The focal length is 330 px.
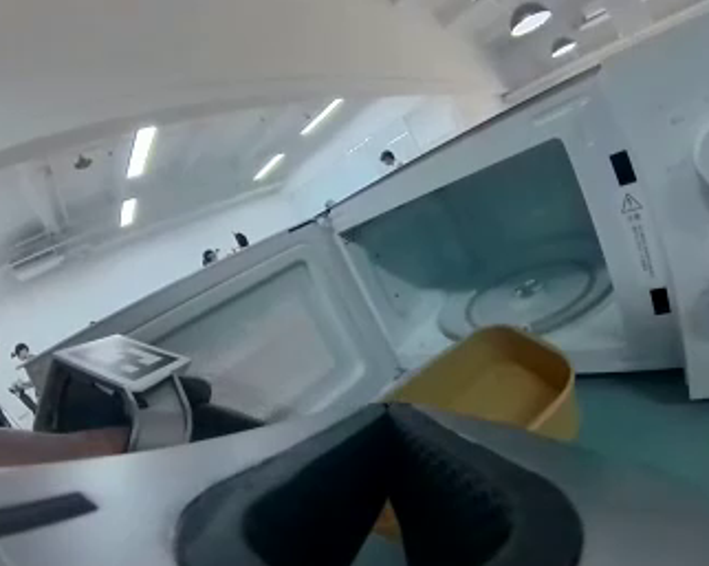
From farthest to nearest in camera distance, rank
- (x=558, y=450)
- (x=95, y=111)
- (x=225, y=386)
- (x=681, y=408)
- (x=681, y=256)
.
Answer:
(x=95, y=111), (x=225, y=386), (x=681, y=408), (x=681, y=256), (x=558, y=450)

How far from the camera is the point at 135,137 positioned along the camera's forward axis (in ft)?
10.518

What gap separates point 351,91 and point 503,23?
3.452 m

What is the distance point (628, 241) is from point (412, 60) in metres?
4.282

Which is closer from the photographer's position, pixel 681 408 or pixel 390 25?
pixel 681 408

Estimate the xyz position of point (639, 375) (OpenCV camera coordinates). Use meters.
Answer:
(0.241, 0.087, 0.226)

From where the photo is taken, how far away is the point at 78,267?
436.3cm

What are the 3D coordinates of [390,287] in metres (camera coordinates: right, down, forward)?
(0.052, 0.007, 0.480)

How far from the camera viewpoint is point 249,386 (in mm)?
359

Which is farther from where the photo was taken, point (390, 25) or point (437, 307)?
point (390, 25)

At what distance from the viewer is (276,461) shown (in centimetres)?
7.6

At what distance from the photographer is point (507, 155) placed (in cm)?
22.1

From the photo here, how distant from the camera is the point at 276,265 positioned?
0.373 m

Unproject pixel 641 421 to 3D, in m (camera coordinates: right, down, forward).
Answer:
(0.212, 0.112, 0.193)

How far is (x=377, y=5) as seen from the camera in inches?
126.76

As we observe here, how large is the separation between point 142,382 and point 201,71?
2.604 meters

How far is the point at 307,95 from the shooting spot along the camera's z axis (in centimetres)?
258.7

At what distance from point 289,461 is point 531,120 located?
9.45 inches

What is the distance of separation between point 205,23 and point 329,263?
276.8 centimetres

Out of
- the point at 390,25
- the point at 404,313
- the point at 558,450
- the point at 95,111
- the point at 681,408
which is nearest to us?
the point at 558,450

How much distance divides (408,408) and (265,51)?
120.25 inches

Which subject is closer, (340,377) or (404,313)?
(340,377)

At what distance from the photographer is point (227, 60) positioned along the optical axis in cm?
213.4
